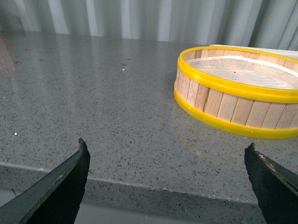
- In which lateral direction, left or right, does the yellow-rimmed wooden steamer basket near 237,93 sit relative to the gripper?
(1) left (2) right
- 2
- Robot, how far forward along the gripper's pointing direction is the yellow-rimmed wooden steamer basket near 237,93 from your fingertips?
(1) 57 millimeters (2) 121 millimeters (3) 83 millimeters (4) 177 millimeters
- 2
